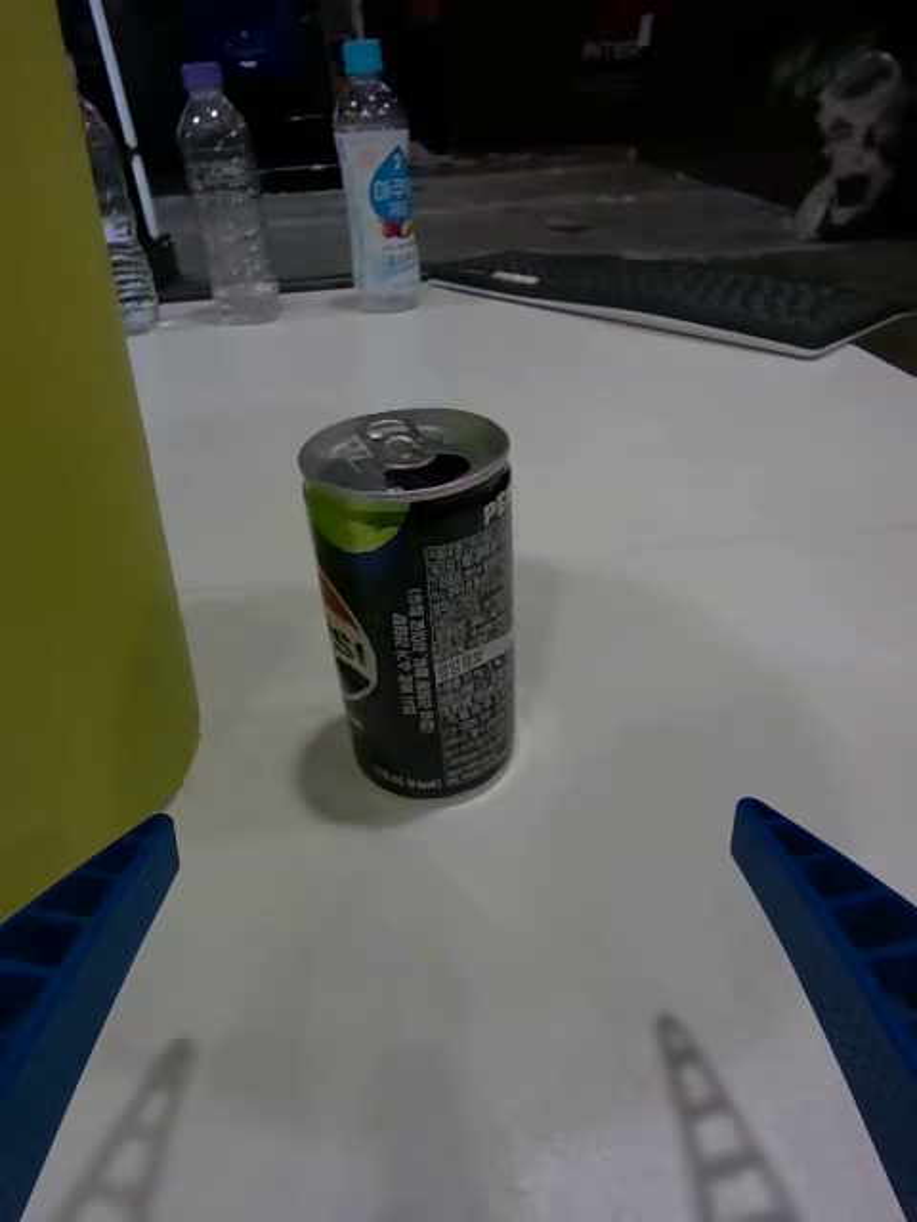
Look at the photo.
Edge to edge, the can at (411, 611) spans 50 mm.
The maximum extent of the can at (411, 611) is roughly 113 mm.
